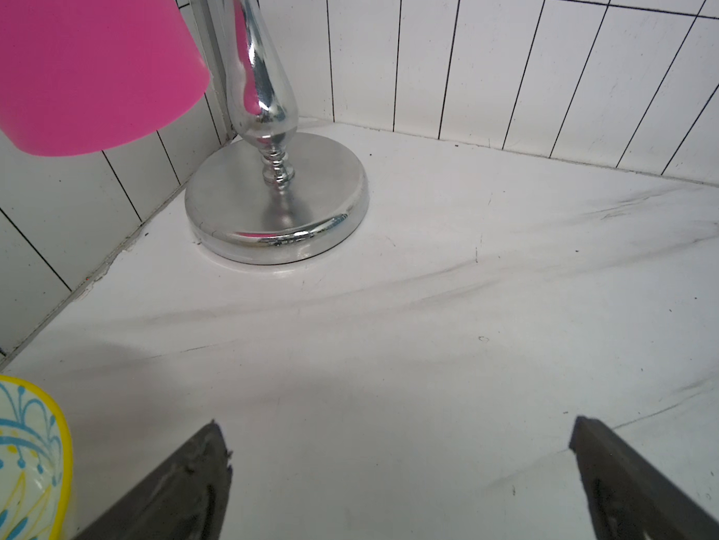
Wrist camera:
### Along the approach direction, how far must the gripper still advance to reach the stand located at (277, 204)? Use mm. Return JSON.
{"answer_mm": 188}

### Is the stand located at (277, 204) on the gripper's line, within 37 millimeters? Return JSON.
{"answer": false}

